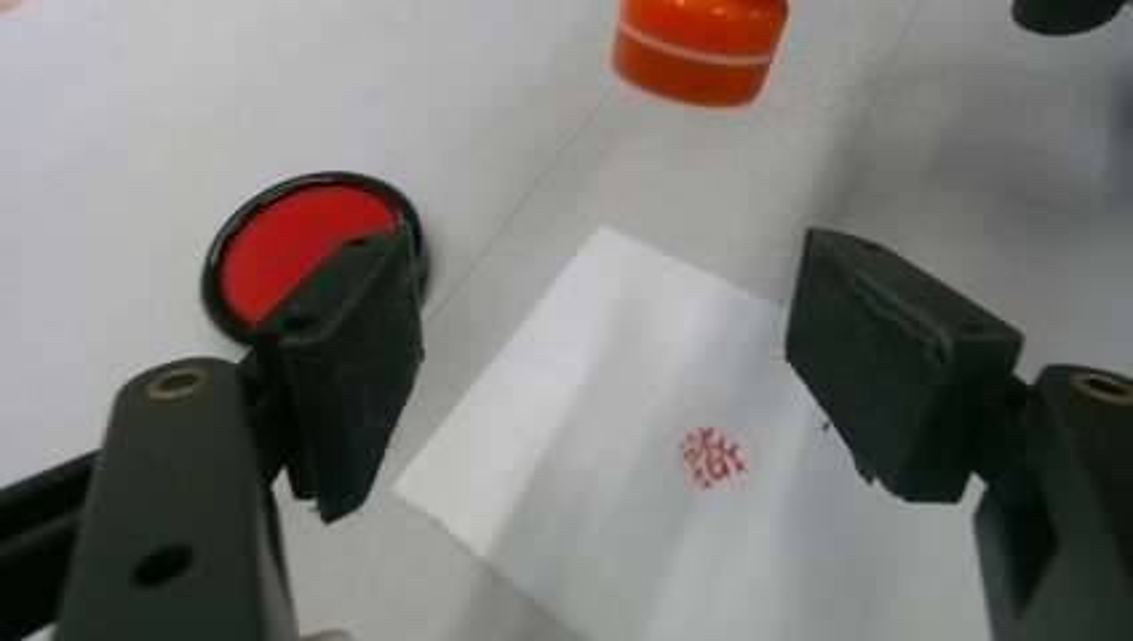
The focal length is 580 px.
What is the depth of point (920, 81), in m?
0.226
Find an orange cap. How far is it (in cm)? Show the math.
Position in the image: (693, 46)
Endpoints: (615, 53), (773, 53)
Apparent span = 773 - 615 = 158 px
Actual span ≈ 2.5 cm
Depth = focal length · actual span / apparent span = 580 · 2.5 / 158 = 9.2 cm
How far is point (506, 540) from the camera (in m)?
0.144
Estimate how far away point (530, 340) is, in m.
0.173
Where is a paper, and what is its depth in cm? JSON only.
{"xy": [631, 468], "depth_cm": 15.2}
